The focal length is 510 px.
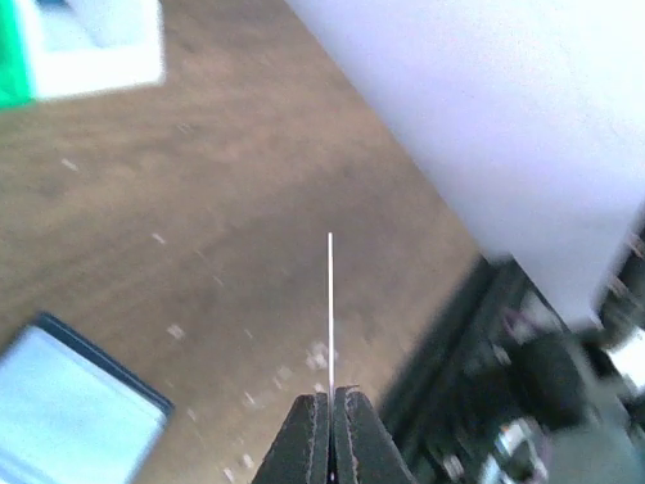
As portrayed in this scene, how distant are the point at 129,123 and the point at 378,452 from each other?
0.432 metres

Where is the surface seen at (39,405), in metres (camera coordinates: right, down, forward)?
(-0.157, 0.090, 0.278)

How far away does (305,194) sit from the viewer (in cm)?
54.0

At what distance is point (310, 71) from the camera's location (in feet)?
2.229

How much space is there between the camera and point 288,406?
1.296 ft

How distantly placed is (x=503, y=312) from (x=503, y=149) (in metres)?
0.231

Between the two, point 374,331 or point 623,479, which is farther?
point 623,479

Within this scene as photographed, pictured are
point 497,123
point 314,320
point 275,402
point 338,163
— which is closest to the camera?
point 275,402

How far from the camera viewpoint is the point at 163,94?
1.585 feet

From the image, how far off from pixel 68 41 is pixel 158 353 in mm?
291

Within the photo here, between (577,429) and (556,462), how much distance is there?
0.198 metres

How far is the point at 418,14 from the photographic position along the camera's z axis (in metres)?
0.704

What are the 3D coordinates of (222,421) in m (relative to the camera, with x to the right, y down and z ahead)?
(-0.070, 0.127, 0.356)

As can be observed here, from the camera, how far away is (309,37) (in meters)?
0.728

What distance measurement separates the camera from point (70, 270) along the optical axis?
34.2 centimetres

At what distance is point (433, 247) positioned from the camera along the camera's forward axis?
649mm

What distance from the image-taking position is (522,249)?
2.464ft

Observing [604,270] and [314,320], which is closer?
[314,320]

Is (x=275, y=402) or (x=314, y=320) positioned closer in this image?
(x=275, y=402)

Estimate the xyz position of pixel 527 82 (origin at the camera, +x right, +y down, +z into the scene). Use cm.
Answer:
(27.4, -21.3, 66.5)

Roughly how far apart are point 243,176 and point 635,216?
519 millimetres

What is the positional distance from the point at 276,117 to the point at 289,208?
0.130 meters

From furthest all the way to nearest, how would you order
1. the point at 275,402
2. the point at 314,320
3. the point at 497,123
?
the point at 497,123 → the point at 314,320 → the point at 275,402
